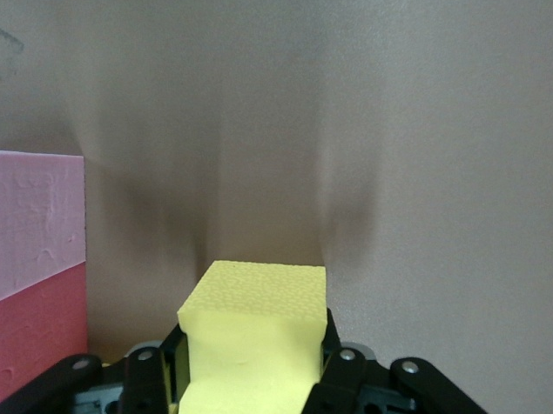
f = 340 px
1. What is the direct line distance between pixel (456, 307) and pixel (373, 397)?
(a) 16 cm
(b) 10 cm
(b)
2. Is pixel (327, 162) less than 39 cm out from the lens?
(a) No
(b) Yes
(b)
3. Along the viewing direction, how far away is pixel (16, 106)?
(a) 18 cm
(b) 35 cm
(c) 5 cm
(d) 9 cm
(a)
4. what's the gap in depth from pixel (373, 397) to pixel (192, 154)
(a) 7 cm
(b) 5 cm
(c) 3 cm
(d) 11 cm
(a)
5. Depth reading at pixel (395, 85)?
(a) 38 cm
(b) 25 cm
(c) 57 cm
(d) 16 cm
(d)
6. Compute the depth of pixel (151, 112) in camera coordinates.
(a) 27 cm
(b) 18 cm
(b)
7. How far is pixel (327, 162) from pixel (16, 106)?
(a) 27 cm
(b) 17 cm
(b)
